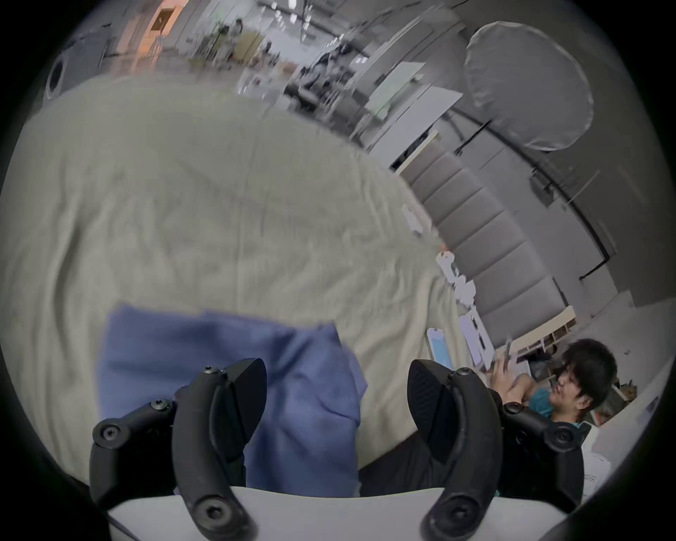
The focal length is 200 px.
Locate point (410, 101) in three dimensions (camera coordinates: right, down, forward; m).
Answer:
(1.243, -2.928, 2.483)

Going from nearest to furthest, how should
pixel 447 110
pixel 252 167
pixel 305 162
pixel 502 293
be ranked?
pixel 252 167 → pixel 305 162 → pixel 502 293 → pixel 447 110

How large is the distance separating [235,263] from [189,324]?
0.09 meters

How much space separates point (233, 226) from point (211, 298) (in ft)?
0.34

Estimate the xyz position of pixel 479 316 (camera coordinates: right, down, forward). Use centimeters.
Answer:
(56.7, 18.3, 66.7)

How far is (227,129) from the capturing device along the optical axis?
337 millimetres

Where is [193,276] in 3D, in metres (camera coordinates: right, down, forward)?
(-0.148, 0.005, 0.171)

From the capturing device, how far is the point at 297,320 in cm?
22.6

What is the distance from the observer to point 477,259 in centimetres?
71.6

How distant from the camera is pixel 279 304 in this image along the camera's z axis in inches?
8.75

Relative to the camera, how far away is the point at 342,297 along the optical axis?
293 mm

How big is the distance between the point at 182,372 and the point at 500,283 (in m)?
0.92

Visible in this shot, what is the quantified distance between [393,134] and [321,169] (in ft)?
9.97

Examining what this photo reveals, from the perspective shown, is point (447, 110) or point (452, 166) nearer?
point (452, 166)

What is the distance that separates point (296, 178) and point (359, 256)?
214 mm

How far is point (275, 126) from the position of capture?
0.50 m

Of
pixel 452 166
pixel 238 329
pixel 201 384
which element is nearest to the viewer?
pixel 201 384

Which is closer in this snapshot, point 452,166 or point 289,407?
point 289,407

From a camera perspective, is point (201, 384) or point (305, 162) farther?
point (305, 162)

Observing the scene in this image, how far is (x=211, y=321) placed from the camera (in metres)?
0.16

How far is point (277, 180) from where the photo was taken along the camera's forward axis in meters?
0.35

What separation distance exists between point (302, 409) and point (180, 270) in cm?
18.0

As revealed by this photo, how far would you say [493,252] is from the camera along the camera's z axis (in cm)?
66.3
